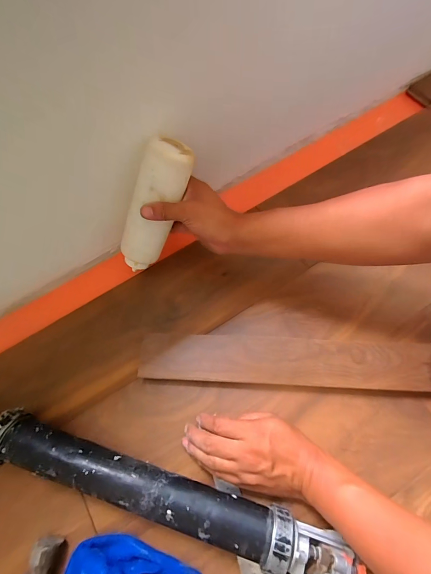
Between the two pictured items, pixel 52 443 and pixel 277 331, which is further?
pixel 277 331

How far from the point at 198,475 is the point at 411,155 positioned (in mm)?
661

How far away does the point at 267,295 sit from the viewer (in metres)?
0.48

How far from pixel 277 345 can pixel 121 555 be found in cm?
31.5

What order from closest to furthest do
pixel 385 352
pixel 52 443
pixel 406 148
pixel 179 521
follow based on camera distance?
pixel 179 521 → pixel 52 443 → pixel 385 352 → pixel 406 148

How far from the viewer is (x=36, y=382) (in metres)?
0.43

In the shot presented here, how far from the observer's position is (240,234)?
1.233 ft

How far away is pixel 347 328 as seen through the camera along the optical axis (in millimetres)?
445

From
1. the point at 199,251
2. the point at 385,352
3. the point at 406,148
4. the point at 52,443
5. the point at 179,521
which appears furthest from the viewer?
the point at 406,148

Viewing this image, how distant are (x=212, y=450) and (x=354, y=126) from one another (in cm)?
65.7

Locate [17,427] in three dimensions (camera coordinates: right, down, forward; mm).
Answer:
(-250, 177, 369)

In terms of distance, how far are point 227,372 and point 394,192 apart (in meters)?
0.30

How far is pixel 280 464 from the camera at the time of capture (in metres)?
0.34

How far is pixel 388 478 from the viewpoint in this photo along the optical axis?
37.8 cm

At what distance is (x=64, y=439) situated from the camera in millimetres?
371

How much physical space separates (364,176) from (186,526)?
615 mm

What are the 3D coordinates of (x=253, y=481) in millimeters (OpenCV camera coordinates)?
(45, 228, 344)

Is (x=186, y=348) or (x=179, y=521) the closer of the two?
(x=179, y=521)

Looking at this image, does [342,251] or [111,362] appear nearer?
[342,251]

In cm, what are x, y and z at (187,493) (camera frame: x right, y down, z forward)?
(-3.2, 24.0, 34.0)

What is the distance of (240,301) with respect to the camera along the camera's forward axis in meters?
0.48

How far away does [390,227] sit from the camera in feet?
1.06

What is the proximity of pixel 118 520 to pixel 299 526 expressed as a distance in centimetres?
22.1
